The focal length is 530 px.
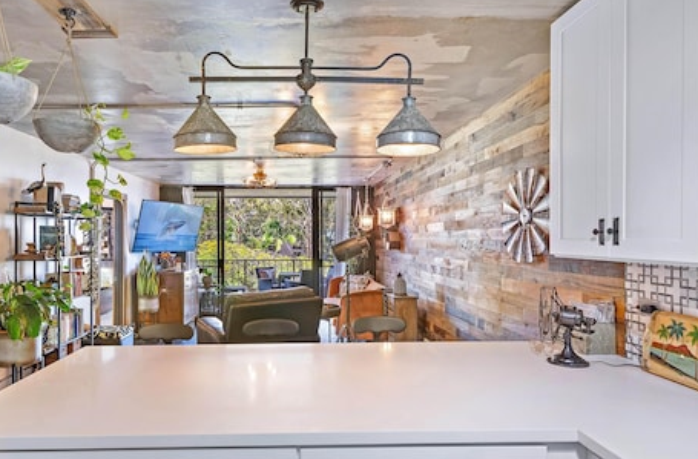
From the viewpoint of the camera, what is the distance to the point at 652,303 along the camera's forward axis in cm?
216

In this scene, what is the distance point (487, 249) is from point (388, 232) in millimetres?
3228

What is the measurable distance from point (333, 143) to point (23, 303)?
9.56 feet

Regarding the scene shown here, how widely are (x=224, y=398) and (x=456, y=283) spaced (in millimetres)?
3229

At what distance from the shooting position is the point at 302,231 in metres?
10.6

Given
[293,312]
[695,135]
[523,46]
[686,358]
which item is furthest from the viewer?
[293,312]

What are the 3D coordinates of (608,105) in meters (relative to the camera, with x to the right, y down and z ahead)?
(0.87, -0.42, 1.87)

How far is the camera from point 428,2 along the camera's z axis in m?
2.20

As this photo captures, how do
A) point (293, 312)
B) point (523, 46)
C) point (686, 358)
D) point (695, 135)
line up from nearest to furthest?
point (695, 135)
point (686, 358)
point (523, 46)
point (293, 312)

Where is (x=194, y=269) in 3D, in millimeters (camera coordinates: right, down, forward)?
(-2632, 679, 8707)

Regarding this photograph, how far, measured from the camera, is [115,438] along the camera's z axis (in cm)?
132

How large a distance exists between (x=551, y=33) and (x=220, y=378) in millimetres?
1951

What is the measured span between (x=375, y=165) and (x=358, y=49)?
4.02 m

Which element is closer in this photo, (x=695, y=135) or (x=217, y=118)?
(x=695, y=135)

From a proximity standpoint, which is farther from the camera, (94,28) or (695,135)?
(94,28)

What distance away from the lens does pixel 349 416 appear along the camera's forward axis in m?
1.50

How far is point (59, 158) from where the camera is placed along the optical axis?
5.11 metres

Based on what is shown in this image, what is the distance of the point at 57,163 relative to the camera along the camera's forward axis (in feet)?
16.7

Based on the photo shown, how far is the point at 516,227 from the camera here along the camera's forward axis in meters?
3.29

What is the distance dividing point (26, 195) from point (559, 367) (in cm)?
444

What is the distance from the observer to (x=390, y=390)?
175cm

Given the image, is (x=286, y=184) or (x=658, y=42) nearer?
(x=658, y=42)

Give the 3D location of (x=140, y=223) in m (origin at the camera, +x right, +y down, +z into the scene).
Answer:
(-3.19, -0.09, 7.79)
